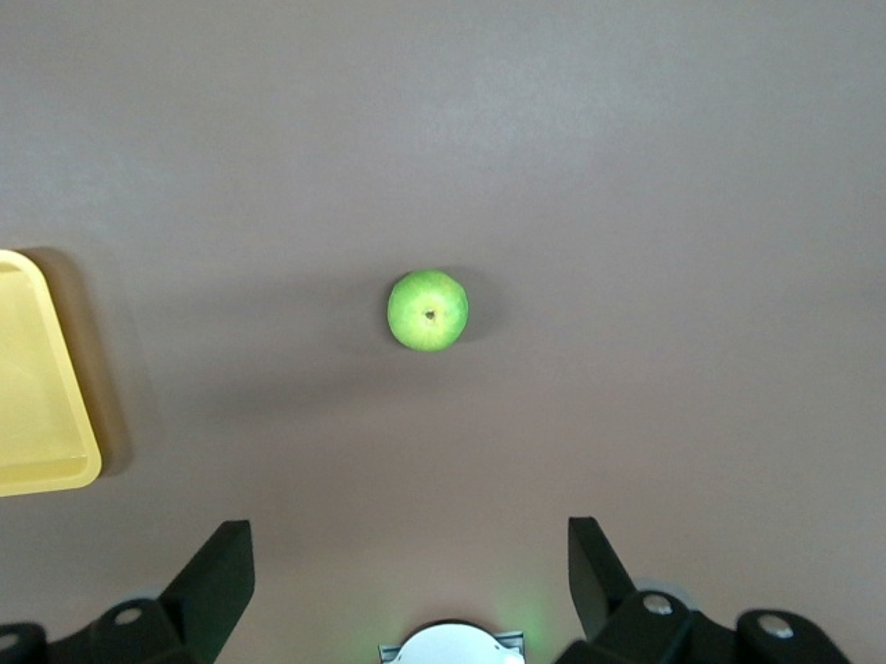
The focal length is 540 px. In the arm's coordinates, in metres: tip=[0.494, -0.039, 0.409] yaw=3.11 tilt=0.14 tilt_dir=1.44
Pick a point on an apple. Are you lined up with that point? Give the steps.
Apple: pixel (428, 309)
Spot straight below the gripper: (436, 303)
Gap right in the image ≈ -0.007 m
Gap up in the image ≈ -0.005 m
Image right, in the arm's axes = (cos(yaw), sin(yaw)) = (cos(3.11), sin(3.11)) = (-1.000, 0.032)
Image up, in the arm's axes = (-sin(yaw), cos(yaw)) = (-0.032, -1.000)
Move = gap right * image right + gap up * image up = -0.007 * (-1.000, 0.032) + (-0.005) * (-0.032, -1.000) = (0.007, 0.005) m
New position = tip + move = (0.494, -0.039) + (0.007, 0.005) = (0.501, -0.034) m
Distance to move = sqrt(0.007^2 + 0.005^2) = 0.009 m
Lined up (within 0.02 m)? 0.009 < 0.02, so yes
